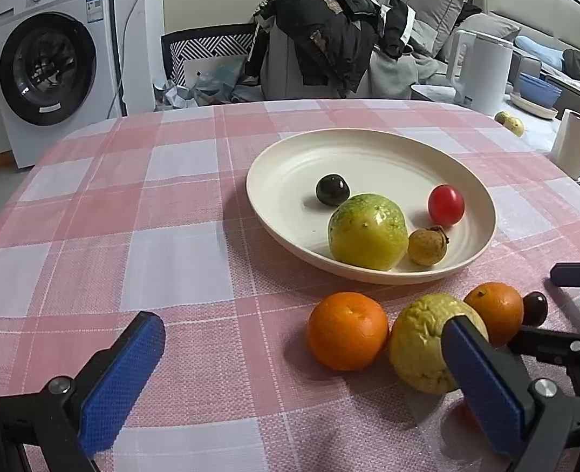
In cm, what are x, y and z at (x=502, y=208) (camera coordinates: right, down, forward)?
(22.3, -2.7, 29.7)

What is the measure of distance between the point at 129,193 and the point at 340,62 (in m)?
1.017

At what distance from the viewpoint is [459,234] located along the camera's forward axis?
254 mm

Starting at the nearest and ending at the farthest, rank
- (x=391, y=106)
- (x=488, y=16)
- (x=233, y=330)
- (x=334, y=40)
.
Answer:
(x=233, y=330) < (x=391, y=106) < (x=334, y=40) < (x=488, y=16)

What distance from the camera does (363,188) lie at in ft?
1.000

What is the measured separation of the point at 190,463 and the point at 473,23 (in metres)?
2.016

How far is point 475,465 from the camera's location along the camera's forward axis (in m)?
0.123

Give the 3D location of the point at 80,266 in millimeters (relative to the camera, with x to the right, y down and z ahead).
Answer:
(-167, 26, 227)

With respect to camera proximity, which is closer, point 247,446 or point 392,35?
point 247,446

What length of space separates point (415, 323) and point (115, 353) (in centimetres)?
13.0

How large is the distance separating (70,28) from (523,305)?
1590 mm

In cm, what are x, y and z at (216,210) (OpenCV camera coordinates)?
(-6.4, -2.2, 28.5)

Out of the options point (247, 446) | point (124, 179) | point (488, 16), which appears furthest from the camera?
point (488, 16)

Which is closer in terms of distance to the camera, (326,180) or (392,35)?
(326,180)

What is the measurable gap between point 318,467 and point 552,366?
16.5 cm

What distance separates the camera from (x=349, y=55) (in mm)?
1080

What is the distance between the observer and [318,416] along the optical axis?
154 millimetres

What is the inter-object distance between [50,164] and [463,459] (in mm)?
516

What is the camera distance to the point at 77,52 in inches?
40.74

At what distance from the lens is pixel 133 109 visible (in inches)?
53.06

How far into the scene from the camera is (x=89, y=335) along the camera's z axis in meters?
0.182

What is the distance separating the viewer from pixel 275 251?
248mm

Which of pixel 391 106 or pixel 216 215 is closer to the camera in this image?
pixel 216 215
